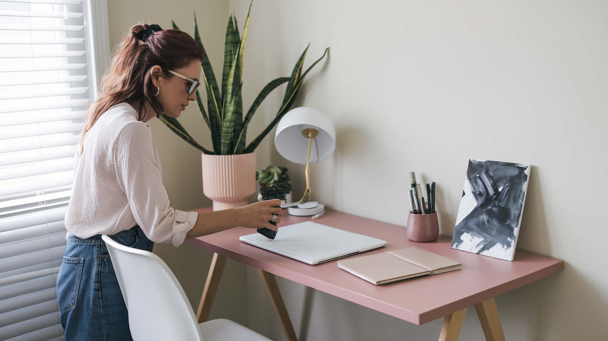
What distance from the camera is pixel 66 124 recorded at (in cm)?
175

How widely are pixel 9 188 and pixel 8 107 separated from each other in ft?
0.96

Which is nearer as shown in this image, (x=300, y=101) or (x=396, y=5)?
(x=396, y=5)

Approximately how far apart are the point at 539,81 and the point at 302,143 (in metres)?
0.90

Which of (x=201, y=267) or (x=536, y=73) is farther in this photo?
(x=201, y=267)

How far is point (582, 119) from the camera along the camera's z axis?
1.15m

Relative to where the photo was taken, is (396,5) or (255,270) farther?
(255,270)

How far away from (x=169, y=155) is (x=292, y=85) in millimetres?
682

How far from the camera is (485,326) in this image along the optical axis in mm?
1169

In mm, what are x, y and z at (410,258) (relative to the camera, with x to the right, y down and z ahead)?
(287, 238, 1200)

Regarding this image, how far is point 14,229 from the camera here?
1628 mm

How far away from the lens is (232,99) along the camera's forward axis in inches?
69.0

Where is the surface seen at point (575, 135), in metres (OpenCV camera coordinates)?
(0.71, -0.09, 1.17)

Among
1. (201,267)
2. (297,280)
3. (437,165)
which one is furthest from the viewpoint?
(201,267)

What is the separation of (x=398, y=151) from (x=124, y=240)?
95 cm

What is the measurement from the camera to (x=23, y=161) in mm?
1628

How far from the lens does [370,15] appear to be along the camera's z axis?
5.31 ft

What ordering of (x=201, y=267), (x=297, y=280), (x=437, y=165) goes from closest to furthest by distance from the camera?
1. (x=297, y=280)
2. (x=437, y=165)
3. (x=201, y=267)

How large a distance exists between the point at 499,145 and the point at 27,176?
1636 mm

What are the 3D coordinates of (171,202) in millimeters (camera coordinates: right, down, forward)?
(-623, 152, 2095)

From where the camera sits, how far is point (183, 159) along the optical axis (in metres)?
2.13

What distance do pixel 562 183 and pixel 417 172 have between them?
0.45 m

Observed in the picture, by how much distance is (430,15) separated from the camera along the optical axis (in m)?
1.43
